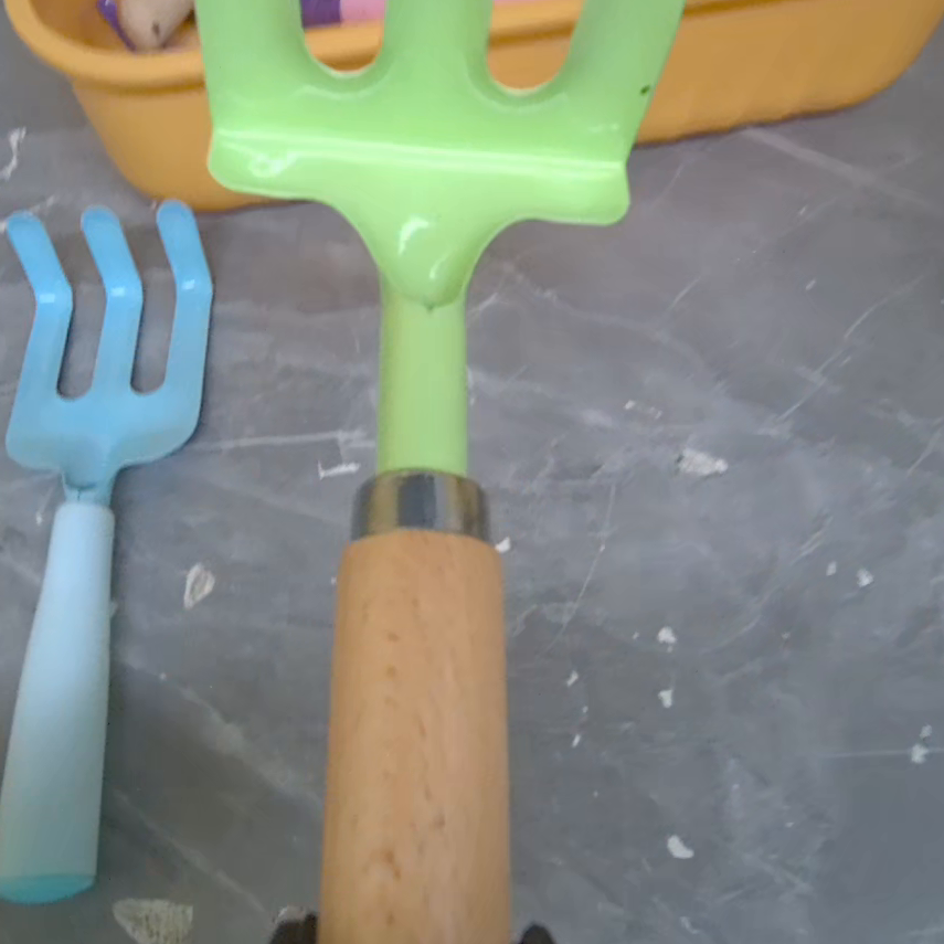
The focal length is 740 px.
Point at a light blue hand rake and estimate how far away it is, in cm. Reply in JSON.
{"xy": [124, 425], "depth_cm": 24.9}
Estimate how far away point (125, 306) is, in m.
0.27
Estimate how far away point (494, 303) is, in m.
0.27
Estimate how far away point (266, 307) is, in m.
0.27
